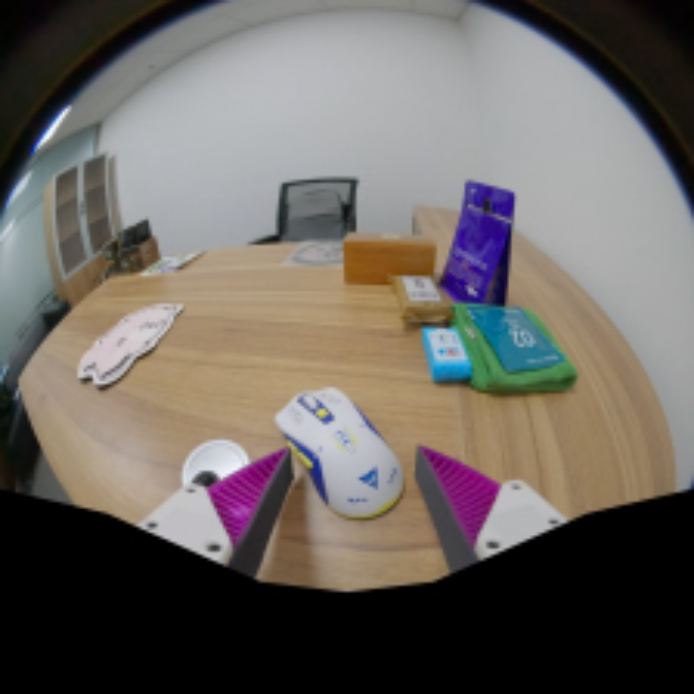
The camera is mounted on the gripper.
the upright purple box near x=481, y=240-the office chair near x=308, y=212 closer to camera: the upright purple box
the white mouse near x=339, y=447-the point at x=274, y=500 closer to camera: the point at x=274, y=500
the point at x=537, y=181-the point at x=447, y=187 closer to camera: the point at x=537, y=181
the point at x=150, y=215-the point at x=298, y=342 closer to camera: the point at x=298, y=342
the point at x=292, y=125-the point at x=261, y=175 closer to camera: the point at x=292, y=125
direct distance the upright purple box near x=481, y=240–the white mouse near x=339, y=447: 33.5 cm
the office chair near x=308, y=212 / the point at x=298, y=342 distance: 105.5 cm
